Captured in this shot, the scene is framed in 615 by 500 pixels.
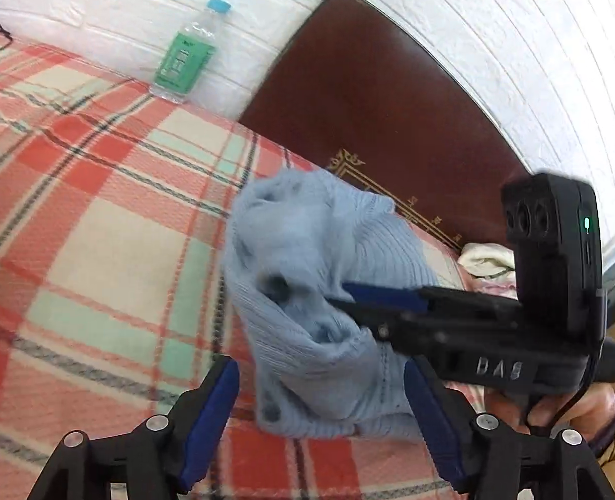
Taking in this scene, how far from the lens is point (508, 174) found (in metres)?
0.490

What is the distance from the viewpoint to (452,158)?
1.553ft

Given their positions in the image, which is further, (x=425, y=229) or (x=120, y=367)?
(x=425, y=229)

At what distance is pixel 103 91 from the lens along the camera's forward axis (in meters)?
0.264

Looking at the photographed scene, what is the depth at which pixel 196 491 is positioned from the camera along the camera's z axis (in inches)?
4.11

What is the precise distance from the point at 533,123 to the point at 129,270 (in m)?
0.642

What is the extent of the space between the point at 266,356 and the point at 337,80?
15.28 inches

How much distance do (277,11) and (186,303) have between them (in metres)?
0.395

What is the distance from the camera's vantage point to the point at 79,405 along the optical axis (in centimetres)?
10.0

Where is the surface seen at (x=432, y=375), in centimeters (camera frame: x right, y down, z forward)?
(4.1, 4.0, 9.0)

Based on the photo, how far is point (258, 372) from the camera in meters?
0.155

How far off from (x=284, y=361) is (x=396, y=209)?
448 mm

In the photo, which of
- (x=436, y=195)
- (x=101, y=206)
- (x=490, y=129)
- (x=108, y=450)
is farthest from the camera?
(x=436, y=195)

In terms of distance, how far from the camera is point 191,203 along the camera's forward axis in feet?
0.778

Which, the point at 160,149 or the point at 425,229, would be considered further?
the point at 425,229

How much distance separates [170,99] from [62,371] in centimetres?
34.7

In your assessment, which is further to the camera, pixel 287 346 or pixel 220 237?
pixel 220 237

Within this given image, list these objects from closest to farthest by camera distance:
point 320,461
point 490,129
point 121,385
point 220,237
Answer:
1. point 121,385
2. point 320,461
3. point 220,237
4. point 490,129

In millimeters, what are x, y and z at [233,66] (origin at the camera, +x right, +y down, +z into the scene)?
(-106, -261, 378)

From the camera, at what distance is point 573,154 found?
0.471 meters

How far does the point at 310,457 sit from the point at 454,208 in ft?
1.691

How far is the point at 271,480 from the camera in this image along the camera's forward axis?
0.128 metres

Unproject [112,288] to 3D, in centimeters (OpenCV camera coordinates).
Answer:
(-11.0, 1.9, 15.1)
